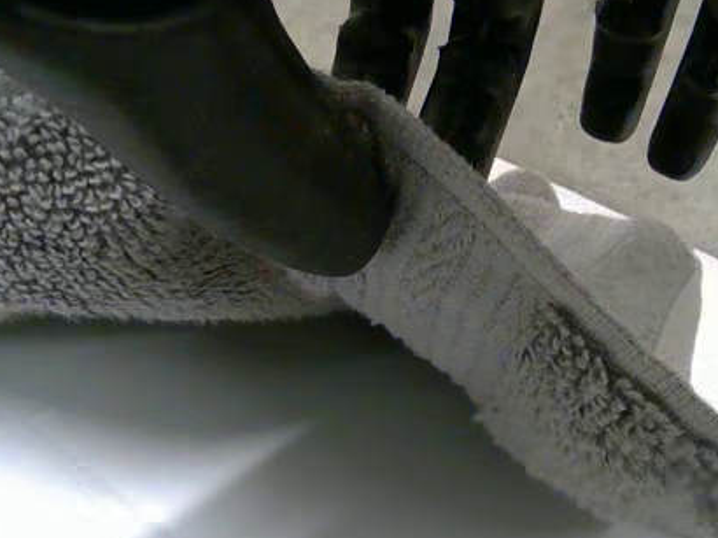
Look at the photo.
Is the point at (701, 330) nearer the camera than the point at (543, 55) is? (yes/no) Yes.
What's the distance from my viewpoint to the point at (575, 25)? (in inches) 23.6
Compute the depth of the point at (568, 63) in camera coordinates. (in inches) 23.9
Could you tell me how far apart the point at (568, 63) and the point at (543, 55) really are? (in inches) 0.9
